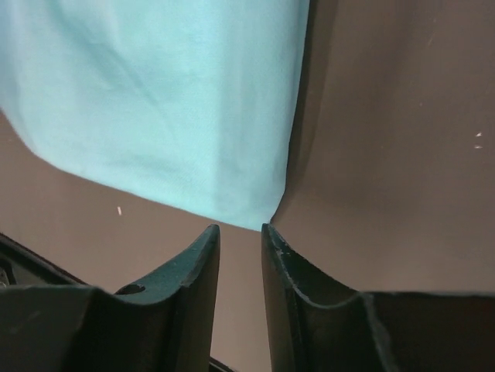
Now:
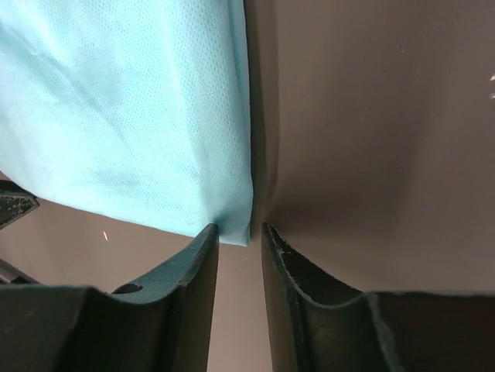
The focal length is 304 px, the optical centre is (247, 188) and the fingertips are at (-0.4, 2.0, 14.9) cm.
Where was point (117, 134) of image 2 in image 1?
[167, 126]
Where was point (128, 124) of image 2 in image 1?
[180, 120]
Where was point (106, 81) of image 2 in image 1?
[166, 80]
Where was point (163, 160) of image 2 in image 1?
[208, 154]
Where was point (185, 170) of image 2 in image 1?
[227, 166]
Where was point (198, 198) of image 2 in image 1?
[235, 190]
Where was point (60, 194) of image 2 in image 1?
[90, 171]
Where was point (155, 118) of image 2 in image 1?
[209, 120]
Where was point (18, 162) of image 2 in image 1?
[48, 135]
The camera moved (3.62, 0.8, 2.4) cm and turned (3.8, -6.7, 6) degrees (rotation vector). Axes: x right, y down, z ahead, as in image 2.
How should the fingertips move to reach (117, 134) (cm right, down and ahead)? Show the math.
Same point in image 1: (167, 126)
Lens distortion: small
Without the rotation = (167, 126) rotated by (-3.8, 6.7, -6) degrees = (200, 155)
Disparity in x = 200 - 117 = 83 px
Pixels from centre = 200 - 247 = -47 px
Depth = (focal length · move right - pixels from centre · move ahead) / disparity = (304 · 3.62 - (-47) · 2.4) / 83 = (1100.48 - (-112.8)) / 83 = 1213.28 / 83 = 14.6 cm
Right of the camera = (x - centre x) · depth / focal length = (117 - 247) · 14.6 / 304 = -6.2 cm
Down from the camera = (y - centre y) · depth / focal length = (134 - 188) · 14.6 / 304 = -2.6 cm
Offset = (right, down, depth) - fingertips = (-6.2, -2.6, 14.6) - (-0.4, 2.0, 14.9) = (-5.8, -4.6, -0.3) cm
Between the fingers? no
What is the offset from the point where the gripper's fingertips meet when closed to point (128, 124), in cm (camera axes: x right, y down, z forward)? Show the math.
Same point in image 1: (180, 120)
Lens distortion: small
Without the rotation = (180, 120) rotated by (-3.8, 6.7, -6) degrees = (212, 147)
Disparity in x = 212 - 128 = 84 px
Pixels from centre = 212 - 247 = -35 px
Depth = (focal length · move right - pixels from centre · move ahead) / disparity = (304 · 3.62 - (-35) · 2.4) / 84 = (1100.48 - (-84)) / 84 = 1184.48 / 84 = 14.1 cm
Right of the camera = (x - centre x) · depth / focal length = (128 - 247) · 14.1 / 304 = -5.5 cm
Down from the camera = (y - centre y) · depth / focal length = (124 - 188) · 14.1 / 304 = -3.0 cm
Offset = (right, down, depth) - fingertips = (-5.5, -3.0, 14.1) - (-0.4, 2.0, 14.9) = (-5.1, -5.0, -0.8) cm
Between the fingers? no
